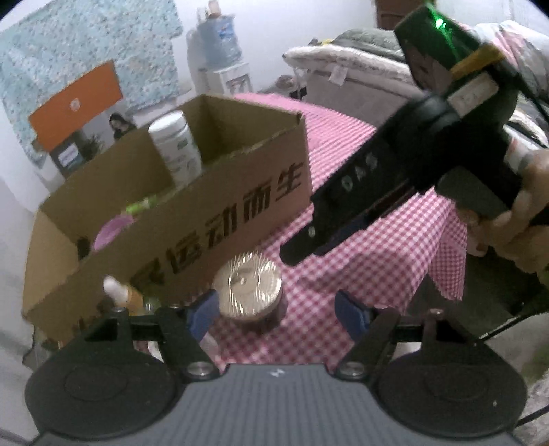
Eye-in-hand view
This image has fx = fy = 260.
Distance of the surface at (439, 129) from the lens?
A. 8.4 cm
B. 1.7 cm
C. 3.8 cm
A.
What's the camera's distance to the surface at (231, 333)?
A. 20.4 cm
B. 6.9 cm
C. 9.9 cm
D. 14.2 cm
A.
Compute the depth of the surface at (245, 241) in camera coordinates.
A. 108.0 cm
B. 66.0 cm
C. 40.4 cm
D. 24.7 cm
D.
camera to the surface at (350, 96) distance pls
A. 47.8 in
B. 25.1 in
B.
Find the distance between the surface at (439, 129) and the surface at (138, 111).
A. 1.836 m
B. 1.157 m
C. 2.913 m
A.
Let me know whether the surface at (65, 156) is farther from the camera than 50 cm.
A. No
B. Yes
B.
